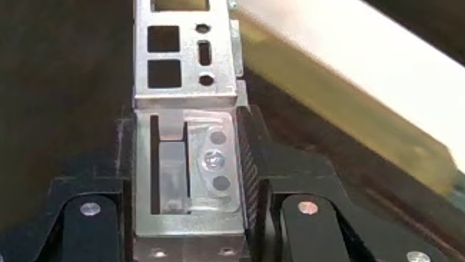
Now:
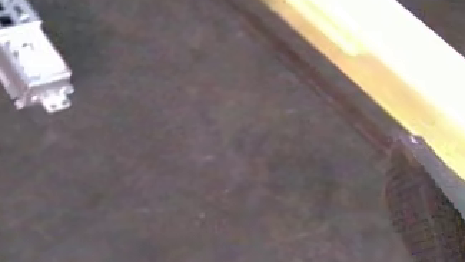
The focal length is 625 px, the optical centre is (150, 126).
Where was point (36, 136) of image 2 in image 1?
out of view
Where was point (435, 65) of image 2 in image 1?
[346, 32]
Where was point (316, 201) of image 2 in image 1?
hidden
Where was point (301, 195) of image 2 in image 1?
hidden
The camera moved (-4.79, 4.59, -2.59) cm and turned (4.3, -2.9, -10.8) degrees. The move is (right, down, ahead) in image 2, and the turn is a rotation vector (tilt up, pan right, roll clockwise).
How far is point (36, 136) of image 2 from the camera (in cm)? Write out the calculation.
In image 1: out of view, so can't triangulate
Depth ≈ 36.0 cm
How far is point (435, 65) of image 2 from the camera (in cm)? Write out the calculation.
In image 1: (346, 32)
Lens distortion: small
With the camera's turn undone = (346, 32) rotated by (-4.3, 2.9, 10.8) degrees = (390, 120)
Disparity in y = 120 - 65 = 55 px
Pixels from centre = 120 - 126 = -6 px
Depth = (focal length * move down - pixels from centre * move ahead) / disparity = (625 * 4.59 - (-6) * (-2.59)) / 55 = (2868.75 - 15.54) / 55 = 2853.21 / 55 = 51.9 cm
